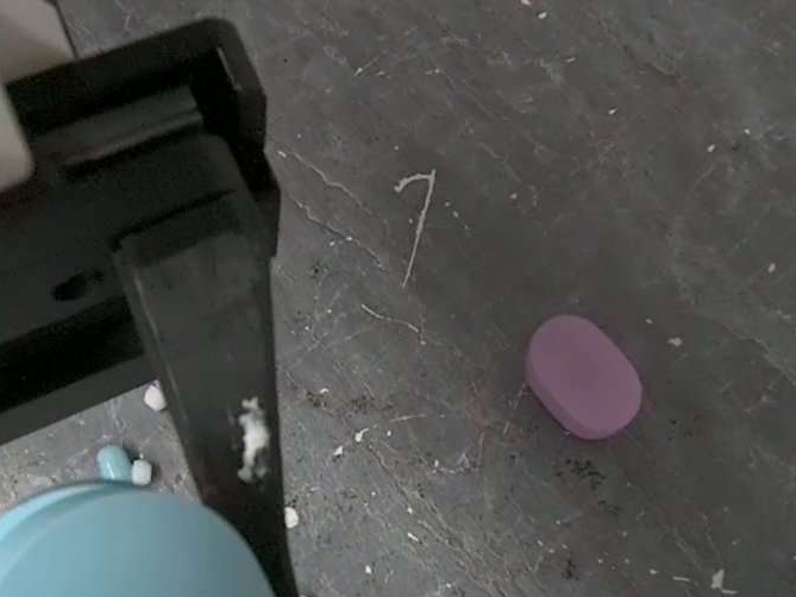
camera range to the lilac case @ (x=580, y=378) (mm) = 382
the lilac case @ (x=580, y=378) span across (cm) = 6
